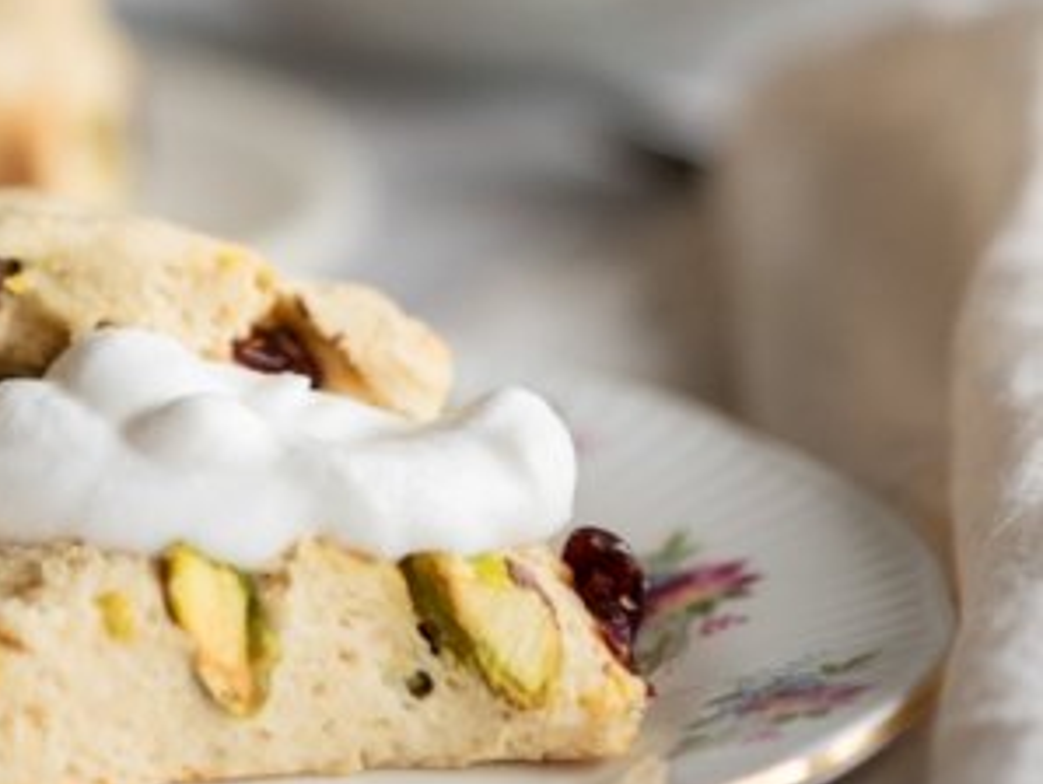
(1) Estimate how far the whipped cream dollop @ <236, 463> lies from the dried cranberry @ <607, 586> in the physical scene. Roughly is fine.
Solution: 43 mm
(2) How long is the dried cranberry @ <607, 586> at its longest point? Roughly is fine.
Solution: 14 mm
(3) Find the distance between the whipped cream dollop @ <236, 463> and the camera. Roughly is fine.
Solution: 431 mm
